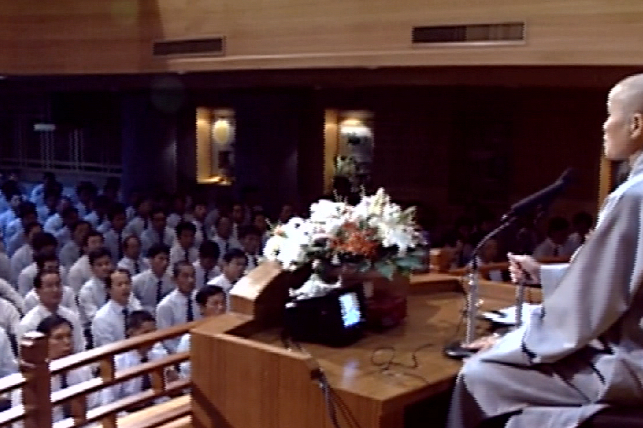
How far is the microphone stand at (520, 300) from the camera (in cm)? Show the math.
Opposite edges: (521, 279), (517, 326)
True span parallel to the image plane ≈ 19.2 cm
Span in the image = sqrt((521 - 517)^2 + (326 - 279)^2) = 47 px
Focal length ≈ 950 px
Distance from the camera = focal length * true span / span in the image = 950 * 19.2 / 47 = 388.1 cm
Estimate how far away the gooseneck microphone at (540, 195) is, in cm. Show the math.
Opposite edges: (503, 220), (573, 172)
True span parallel to the image plane ≈ 29.5 cm
Span in the image = sqrt((573 - 503)^2 + (220 - 172)^2) = 85 px
Distance from the camera = focal length * true span / span in the image = 950 * 29.5 / 85 = 329.7 cm
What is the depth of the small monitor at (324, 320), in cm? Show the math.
Opposite edges: (283, 317), (365, 317)
True span parallel to the image plane ≈ 32.1 cm
Span in the image = 365 - 283 = 82 px
Distance from the camera = focal length * true span / span in the image = 950 * 32.1 / 82 = 371.9 cm
